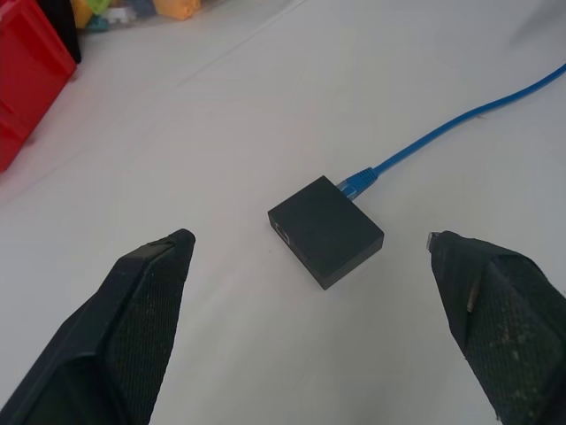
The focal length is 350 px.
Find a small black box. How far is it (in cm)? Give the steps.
Position in the image: (323, 227)
Opposite edges: (297, 192), (357, 265)
Size in pixels = √((357 - 297)² + (265 - 192)²) = 94 px
Physical size ≈ 5.3 cm
Depth = focal length × physical size / size in pixels = 350 × 5.3 / 94 = 19.7 cm
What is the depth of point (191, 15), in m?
0.380
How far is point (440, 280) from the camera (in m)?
0.096
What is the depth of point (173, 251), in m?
0.086
